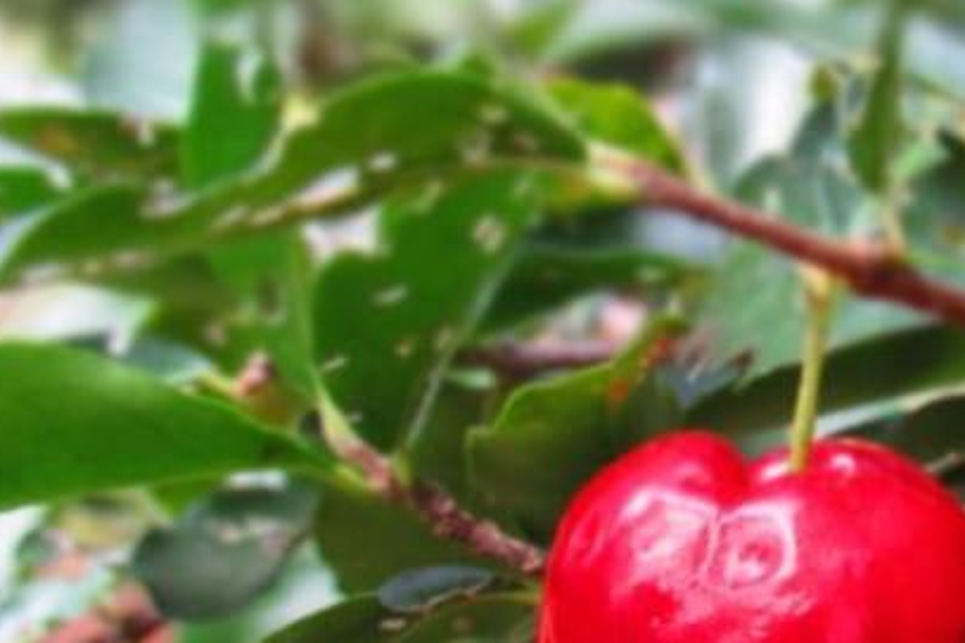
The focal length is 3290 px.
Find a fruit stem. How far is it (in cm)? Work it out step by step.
Location: (812, 359)
Opposite edges: (797, 470), (821, 271)
Span in pixels = √((821 − 797)² + (470 − 271)²) = 200 px
Physical span ≈ 1.1 cm
Depth = focal length × physical span / span in pixels = 3290 × 1.1 / 200 = 18.1 cm
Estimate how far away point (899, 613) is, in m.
0.163
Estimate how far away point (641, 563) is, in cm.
16.3
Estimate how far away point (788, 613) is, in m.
0.161
